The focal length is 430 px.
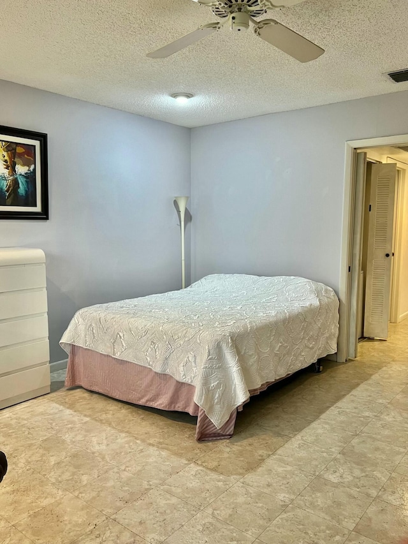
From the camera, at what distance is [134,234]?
4.58 m

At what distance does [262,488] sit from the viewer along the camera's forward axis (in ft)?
7.16

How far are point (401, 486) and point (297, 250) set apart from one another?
2.56m

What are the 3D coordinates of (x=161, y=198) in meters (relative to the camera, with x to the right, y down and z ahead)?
(-0.47, -0.83, 4.86)

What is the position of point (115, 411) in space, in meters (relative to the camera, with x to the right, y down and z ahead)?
(-0.64, 1.00, 3.12)

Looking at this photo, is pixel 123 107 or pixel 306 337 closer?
pixel 306 337

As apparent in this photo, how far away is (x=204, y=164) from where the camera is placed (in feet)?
16.6

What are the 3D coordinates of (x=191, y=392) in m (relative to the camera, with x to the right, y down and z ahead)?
(-0.08, 0.78, 2.81)

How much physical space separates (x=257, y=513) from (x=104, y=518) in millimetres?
695

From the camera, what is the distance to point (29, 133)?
11.6 ft

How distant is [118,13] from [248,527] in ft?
8.60

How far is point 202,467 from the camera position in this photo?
2381 millimetres

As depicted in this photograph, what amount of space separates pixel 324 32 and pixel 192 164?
2.76 meters

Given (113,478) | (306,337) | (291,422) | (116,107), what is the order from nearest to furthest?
(113,478), (291,422), (306,337), (116,107)

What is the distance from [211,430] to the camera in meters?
2.68

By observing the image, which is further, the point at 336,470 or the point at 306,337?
the point at 306,337

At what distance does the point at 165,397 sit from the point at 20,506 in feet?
3.65

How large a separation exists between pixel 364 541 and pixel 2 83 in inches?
148

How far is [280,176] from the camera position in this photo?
4469 mm

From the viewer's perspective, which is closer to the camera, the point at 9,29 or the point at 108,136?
the point at 9,29

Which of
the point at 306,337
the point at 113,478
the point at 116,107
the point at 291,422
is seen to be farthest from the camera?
the point at 116,107

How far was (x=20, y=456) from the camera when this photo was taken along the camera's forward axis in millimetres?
2494

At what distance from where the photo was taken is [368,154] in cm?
477
